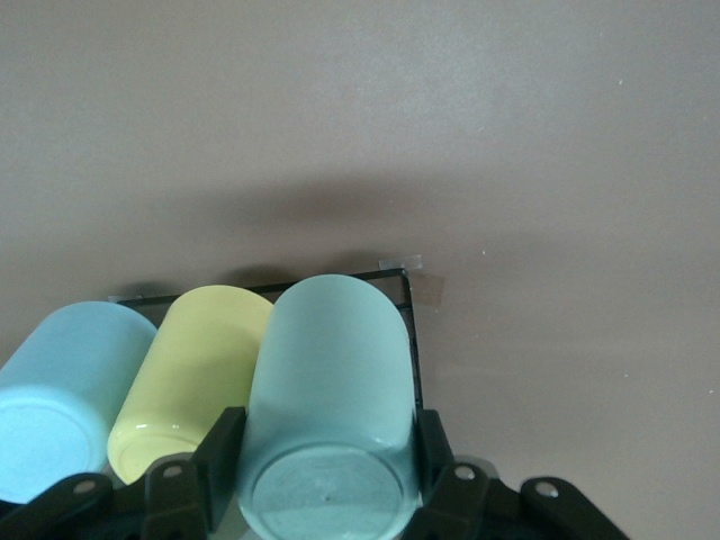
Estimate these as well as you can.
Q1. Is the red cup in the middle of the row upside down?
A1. The middle cup is yellow, not red.

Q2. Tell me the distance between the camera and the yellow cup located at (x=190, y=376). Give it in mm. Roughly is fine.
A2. Approximately 183 mm

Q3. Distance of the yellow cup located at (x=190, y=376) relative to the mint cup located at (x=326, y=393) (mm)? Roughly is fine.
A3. Approximately 79 mm

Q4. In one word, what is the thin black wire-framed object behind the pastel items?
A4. Rack

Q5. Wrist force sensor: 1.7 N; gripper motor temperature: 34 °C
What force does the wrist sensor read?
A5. 1.7 N

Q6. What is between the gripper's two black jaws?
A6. The mint-green cup

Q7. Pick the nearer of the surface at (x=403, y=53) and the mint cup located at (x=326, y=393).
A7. The mint cup located at (x=326, y=393)

